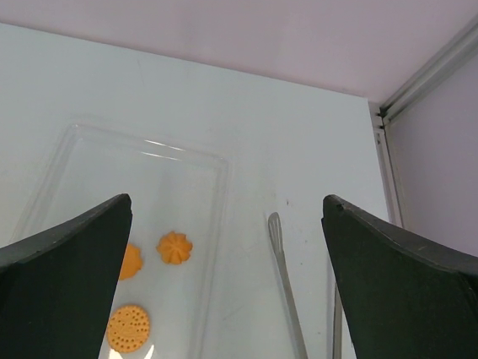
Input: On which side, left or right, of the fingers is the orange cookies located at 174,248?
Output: Left
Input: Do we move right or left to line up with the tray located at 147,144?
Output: Left
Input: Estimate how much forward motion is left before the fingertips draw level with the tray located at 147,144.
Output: 0.251 meters
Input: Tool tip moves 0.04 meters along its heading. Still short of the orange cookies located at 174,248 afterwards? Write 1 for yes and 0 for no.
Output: 1
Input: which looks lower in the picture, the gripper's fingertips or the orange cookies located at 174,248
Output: The orange cookies located at 174,248
